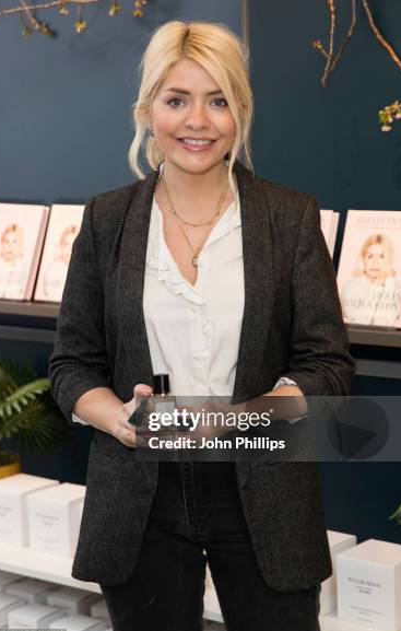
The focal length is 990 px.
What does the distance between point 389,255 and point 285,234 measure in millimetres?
985

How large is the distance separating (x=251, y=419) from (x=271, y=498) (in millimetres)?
141

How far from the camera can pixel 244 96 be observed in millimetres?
1702

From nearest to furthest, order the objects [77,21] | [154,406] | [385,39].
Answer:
[154,406] → [385,39] → [77,21]

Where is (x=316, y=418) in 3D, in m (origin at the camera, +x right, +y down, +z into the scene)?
(0.20, 0.18, 1.70)

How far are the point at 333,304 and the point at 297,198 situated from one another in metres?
0.20

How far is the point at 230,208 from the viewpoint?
1766mm

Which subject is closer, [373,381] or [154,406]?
[154,406]

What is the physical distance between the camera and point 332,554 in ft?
8.32

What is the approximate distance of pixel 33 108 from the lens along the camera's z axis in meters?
3.50

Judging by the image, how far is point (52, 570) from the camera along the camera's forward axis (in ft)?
9.62

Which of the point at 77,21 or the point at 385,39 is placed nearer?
the point at 385,39

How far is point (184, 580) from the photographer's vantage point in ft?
5.71

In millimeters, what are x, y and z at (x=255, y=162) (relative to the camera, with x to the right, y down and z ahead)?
(160, -447, 2904)

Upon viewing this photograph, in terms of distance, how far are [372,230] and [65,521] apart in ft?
4.09

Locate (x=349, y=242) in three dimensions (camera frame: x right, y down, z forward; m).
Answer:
(0.40, -0.20, 2.70)

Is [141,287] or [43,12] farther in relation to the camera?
[43,12]

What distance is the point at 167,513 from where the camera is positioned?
169 cm

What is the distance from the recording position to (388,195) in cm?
270

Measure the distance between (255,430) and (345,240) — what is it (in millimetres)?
1159

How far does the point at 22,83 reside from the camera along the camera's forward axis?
351 cm

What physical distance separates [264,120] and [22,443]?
4.76 ft

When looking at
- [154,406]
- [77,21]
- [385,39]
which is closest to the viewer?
[154,406]
